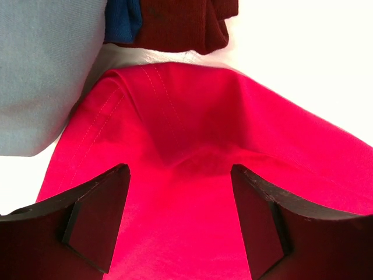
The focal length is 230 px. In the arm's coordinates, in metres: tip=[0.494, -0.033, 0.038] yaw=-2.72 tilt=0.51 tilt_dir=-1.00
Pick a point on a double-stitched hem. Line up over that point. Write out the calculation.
Double-stitched hem: pixel (117, 99)
Spot straight below the gripper: (181, 158)
Gap right in the image ≈ -0.043 m
Gap up in the image ≈ 0.041 m
Image right, in the arm's axes = (cos(yaw), sin(yaw)) = (cos(-2.72), sin(-2.72)) = (-0.912, -0.409)
Image up, in the arm's axes = (-sin(yaw), cos(yaw)) = (0.409, -0.912)
Move = gap right × image right + gap up × image up = -0.043 × (-0.912, -0.409) + 0.041 × (0.409, -0.912) = (0.056, -0.020) m
New position = tip + move = (0.494, -0.033) + (0.056, -0.020) = (0.550, -0.053) m
Length of the move = √(0.056² + (-0.020)²) = 0.059 m
Already lined up (within 0.02 m)? 0.059 ≥ 0.02, so no
